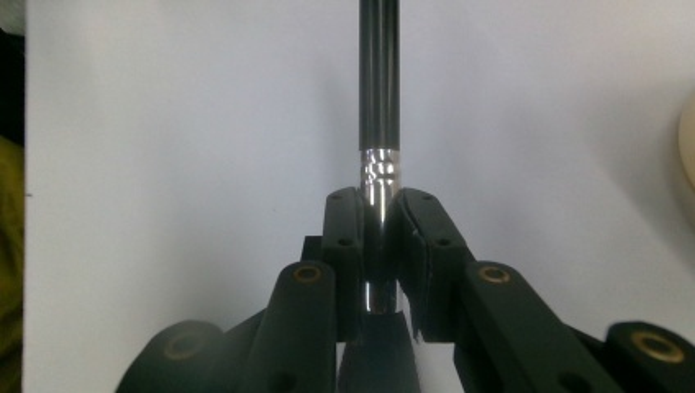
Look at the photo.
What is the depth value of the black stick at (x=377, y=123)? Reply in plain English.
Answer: 0.09 m from the camera.
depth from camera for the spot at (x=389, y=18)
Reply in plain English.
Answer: I'd say 0.09 m.
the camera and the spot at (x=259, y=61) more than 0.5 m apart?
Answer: No
